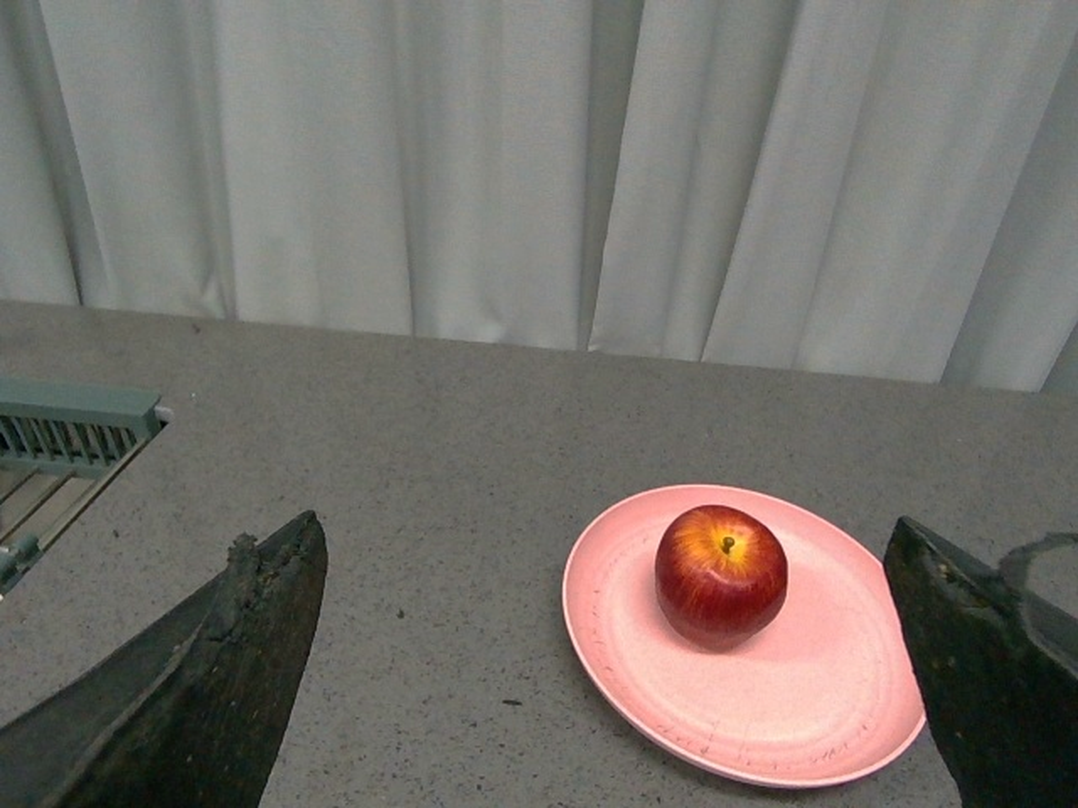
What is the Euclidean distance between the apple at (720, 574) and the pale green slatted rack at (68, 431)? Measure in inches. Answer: Roughly 24.0 in in a straight line.
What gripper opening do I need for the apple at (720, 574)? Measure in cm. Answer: Something like 7.6 cm.
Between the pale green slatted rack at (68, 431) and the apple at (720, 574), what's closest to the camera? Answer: Should be the apple.
